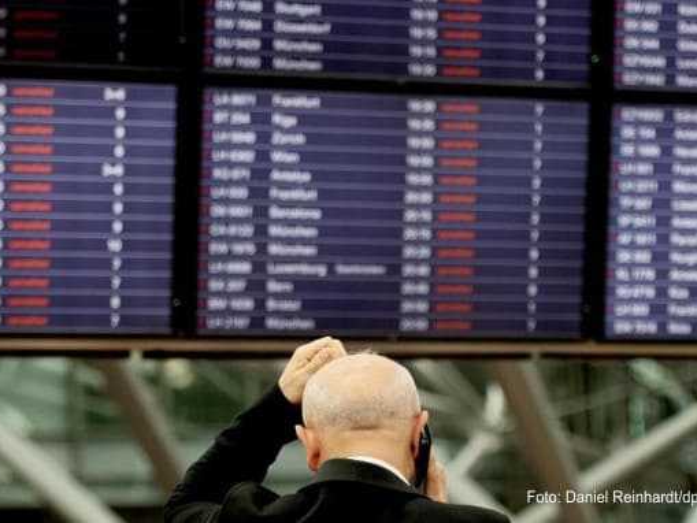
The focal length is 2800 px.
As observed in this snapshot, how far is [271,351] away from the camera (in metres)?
8.23

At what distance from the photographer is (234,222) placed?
8.30 meters

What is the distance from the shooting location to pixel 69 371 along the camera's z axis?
43549 millimetres

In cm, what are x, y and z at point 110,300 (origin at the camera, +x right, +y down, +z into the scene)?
(-69, 11, 816)

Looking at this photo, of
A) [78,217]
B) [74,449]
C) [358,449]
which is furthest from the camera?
[74,449]

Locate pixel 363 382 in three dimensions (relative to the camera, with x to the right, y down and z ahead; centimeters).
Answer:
(3, 21, 497)

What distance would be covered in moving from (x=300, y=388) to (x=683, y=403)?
34402 mm

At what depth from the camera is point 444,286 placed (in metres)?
8.59

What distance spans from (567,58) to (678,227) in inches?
26.8

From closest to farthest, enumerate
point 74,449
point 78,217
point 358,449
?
point 358,449, point 78,217, point 74,449

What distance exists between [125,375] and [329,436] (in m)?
8.61

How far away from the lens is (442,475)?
18.4ft

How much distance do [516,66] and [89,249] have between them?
1.48 m

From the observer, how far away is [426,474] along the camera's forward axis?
5.40 m

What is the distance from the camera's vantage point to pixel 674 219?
8917mm

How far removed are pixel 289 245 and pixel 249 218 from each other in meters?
0.15

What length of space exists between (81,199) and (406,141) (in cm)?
104

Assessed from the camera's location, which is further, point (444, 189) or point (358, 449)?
point (444, 189)

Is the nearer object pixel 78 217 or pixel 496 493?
pixel 78 217

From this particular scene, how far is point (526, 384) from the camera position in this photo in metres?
12.8

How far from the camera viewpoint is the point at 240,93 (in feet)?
27.2

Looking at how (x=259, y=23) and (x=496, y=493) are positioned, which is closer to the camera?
(x=259, y=23)

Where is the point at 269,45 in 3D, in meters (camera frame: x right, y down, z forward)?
(-0.24, -0.64, 8.34)
